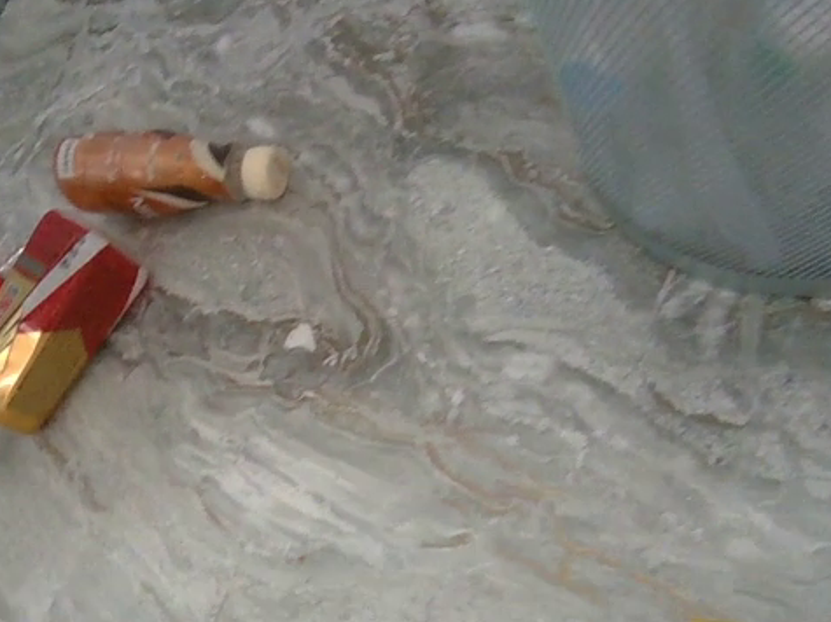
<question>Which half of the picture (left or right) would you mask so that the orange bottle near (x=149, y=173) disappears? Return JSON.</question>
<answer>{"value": "left"}</answer>
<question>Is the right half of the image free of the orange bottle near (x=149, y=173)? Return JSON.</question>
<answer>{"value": "yes"}</answer>
